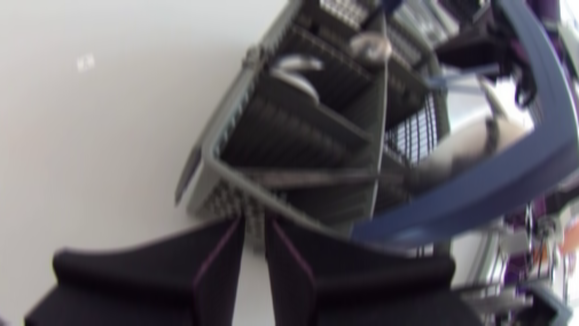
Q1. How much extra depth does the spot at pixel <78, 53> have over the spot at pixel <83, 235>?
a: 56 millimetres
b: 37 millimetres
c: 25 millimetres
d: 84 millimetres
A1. b

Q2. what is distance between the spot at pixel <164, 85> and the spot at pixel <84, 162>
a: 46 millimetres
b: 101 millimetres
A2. b

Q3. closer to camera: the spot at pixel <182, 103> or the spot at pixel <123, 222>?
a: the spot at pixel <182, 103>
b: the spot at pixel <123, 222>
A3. b

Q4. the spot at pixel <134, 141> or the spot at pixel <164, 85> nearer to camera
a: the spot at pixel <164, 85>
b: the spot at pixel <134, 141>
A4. b

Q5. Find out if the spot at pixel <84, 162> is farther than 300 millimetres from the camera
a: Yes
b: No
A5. b

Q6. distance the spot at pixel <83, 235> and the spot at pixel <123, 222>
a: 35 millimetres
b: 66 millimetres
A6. a

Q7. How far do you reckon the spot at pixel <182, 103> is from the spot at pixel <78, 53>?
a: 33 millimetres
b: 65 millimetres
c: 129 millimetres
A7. c

